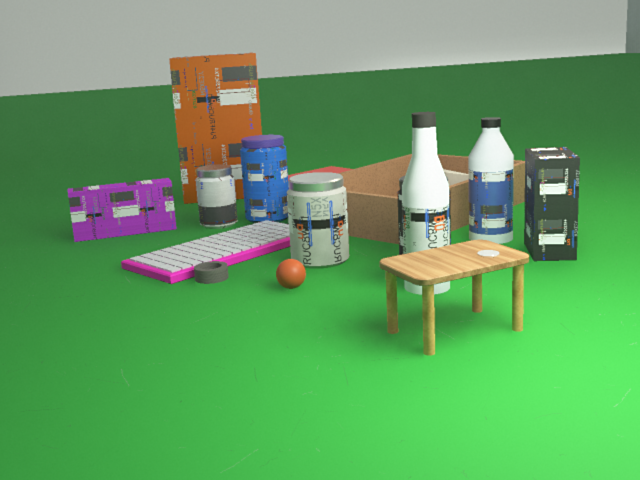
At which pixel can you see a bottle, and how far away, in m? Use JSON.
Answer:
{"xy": [425, 196], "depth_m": 0.995}

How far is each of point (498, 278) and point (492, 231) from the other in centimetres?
17.3

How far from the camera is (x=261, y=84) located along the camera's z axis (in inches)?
201.42

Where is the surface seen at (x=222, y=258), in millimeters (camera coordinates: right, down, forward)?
(-147, 28, 1196)

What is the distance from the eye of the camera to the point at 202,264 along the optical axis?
1.15 meters

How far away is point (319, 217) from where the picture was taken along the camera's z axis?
1140 millimetres

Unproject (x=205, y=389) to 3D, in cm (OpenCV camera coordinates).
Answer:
(-11.4, 14.9, 79.2)

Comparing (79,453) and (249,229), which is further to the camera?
(249,229)

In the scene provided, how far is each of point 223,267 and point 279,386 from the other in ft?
1.22

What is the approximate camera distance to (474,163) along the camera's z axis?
122.2 centimetres

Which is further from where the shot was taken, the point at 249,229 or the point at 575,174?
the point at 249,229

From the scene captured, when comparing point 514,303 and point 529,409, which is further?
point 514,303

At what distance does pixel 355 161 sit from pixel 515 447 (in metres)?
1.45

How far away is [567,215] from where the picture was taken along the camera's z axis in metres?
1.12

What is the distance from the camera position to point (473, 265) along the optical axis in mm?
851

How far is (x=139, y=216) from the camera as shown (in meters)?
1.42

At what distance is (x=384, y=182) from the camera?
5.201 feet

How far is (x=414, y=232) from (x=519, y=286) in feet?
0.58
